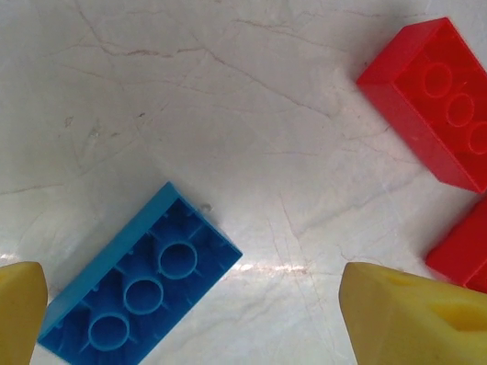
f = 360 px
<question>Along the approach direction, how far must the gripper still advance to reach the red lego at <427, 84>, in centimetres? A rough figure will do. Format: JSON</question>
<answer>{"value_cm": 6}</answer>
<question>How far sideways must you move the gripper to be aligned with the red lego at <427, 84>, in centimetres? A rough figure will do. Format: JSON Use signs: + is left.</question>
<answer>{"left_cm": -9}</answer>
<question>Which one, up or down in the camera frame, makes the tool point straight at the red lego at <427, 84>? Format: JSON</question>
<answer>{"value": "up"}</answer>
